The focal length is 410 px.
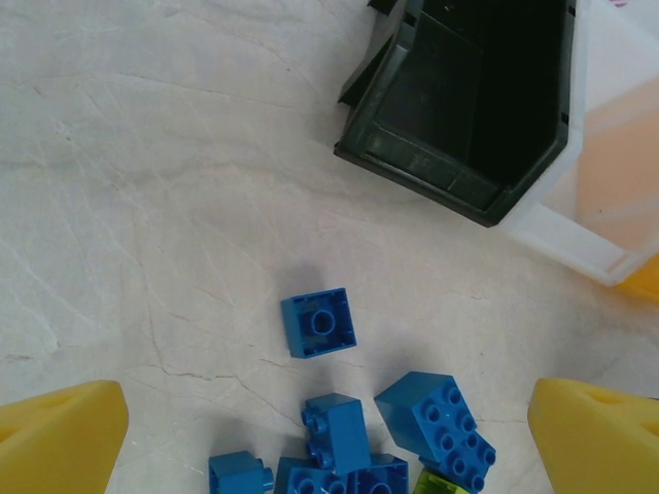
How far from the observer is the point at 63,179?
0.196 metres

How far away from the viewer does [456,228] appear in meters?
0.289

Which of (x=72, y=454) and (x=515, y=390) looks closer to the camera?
(x=72, y=454)

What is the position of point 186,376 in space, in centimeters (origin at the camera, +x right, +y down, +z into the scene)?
(-6.8, 6.4, 20.0)

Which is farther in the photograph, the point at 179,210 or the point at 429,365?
the point at 429,365

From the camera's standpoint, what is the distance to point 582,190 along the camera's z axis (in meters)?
0.345

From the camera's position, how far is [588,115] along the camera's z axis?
0.363 m

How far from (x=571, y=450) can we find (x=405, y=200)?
8.28 inches

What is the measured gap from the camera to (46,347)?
18.0 centimetres

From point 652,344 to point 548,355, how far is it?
131mm

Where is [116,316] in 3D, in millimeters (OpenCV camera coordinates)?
(-100, 33, 194)

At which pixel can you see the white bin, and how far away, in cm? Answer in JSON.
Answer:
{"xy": [587, 246], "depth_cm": 28.0}

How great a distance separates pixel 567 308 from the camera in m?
0.318

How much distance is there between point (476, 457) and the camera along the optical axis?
0.233 m

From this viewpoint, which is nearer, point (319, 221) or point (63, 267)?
point (63, 267)

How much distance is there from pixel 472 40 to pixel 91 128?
0.292m

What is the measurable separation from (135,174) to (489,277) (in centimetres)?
24.1

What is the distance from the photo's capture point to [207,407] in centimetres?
20.1
